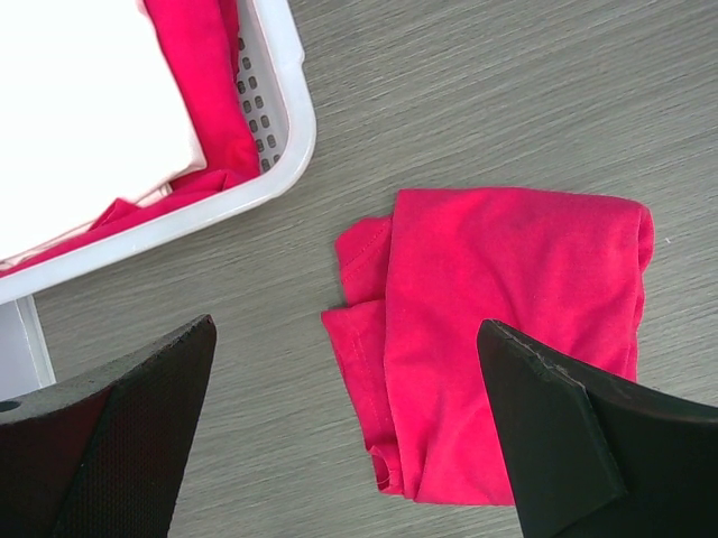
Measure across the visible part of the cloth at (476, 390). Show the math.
Actual size ~ 20.5 cm
Endpoints: (466, 503), (496, 189)
Size in pixels = sqrt((496 - 466)**2 + (503 - 189)**2) = 315 px
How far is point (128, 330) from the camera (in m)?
0.347
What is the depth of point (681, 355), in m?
0.289
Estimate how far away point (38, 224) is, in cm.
30.4
